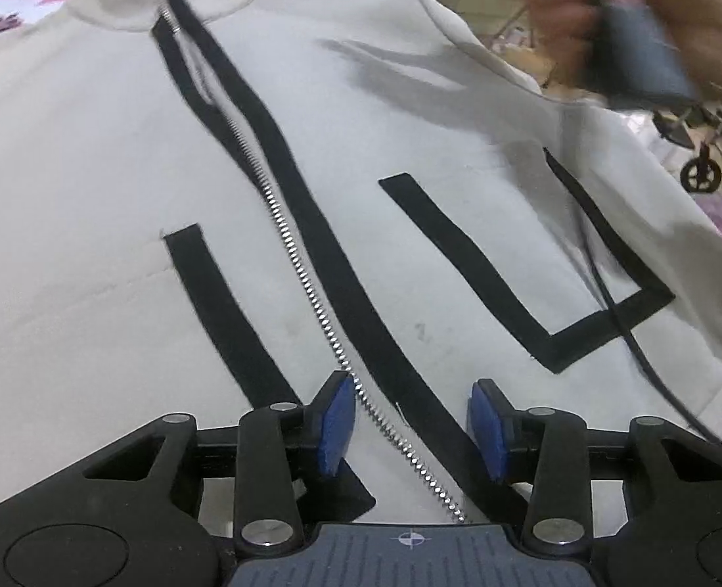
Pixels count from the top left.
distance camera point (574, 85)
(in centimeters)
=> 21.1cm
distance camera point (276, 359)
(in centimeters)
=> 18.2cm
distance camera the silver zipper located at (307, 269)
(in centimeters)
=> 21.0cm
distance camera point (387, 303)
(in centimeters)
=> 20.7cm
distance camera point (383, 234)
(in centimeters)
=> 23.1cm
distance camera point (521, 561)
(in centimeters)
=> 6.1cm
